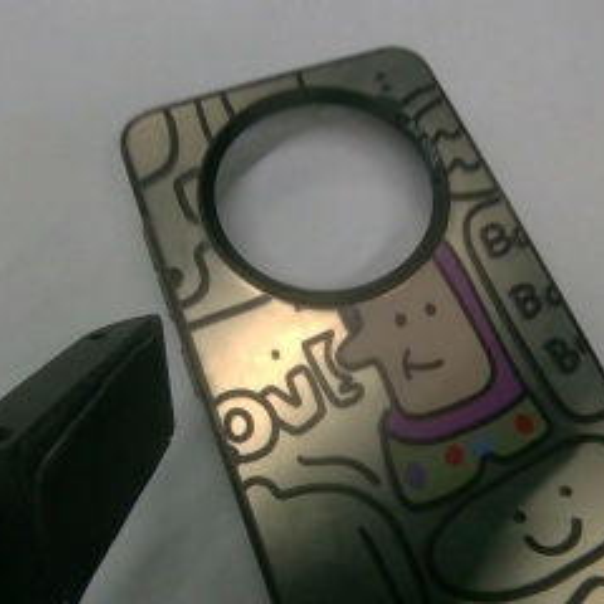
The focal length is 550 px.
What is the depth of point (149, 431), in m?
0.081
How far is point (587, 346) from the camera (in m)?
0.117
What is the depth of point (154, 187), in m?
0.122
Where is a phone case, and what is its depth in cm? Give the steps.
Location: (441, 469)
Edges: (218, 436), (568, 307)
Span in the image = √((568 − 218)² + (436 − 307)²) = 373 px
Actual span ≈ 7.8 cm
Distance from the camera = focal length × actual span ÷ span in the image = 550 × 7.8 ÷ 373 = 11.5 cm
